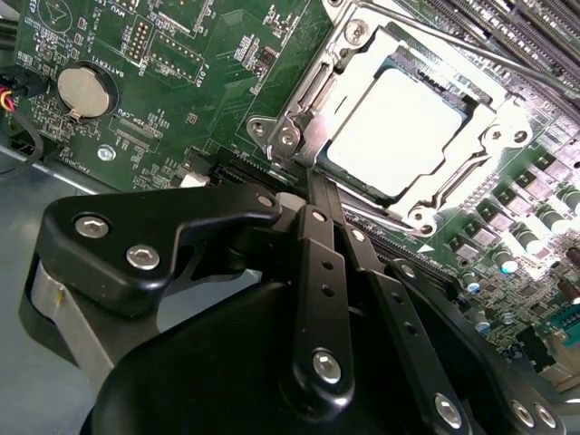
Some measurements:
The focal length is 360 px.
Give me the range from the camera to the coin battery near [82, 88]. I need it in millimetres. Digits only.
140
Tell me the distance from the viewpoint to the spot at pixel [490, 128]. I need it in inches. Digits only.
5.5
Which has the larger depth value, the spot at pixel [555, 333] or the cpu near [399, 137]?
spot at pixel [555, 333]
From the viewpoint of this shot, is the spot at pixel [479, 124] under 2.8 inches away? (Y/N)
N
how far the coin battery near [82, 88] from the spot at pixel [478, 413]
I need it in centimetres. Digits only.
16.7
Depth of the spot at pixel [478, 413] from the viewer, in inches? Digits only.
3.2
